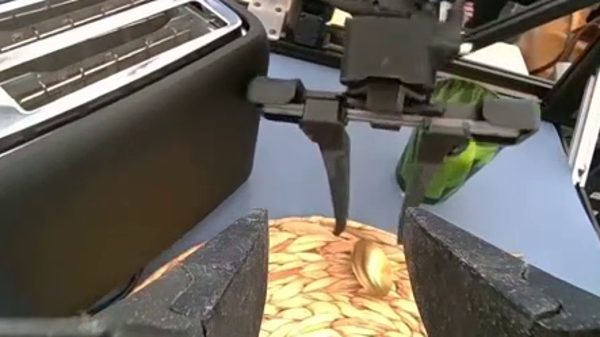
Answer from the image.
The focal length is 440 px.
| the spot at 566,75 depth value | 21.7in. |
| the spot at 325,43 depth value | 22.4in. |
| the spot at 126,200 z distance from camera | 10.7in. |
| distance the spot at 325,43 to the spot at 566,75 | 12.3in. |
| nearest pick (the spot at 366,23, the spot at 499,108) | The spot at 366,23. |
| the spot at 558,334 vs the spot at 469,320 nearer camera | The spot at 558,334. |
| 3D distance between the spot at 469,320 and the spot at 126,200 | 9.3in. |
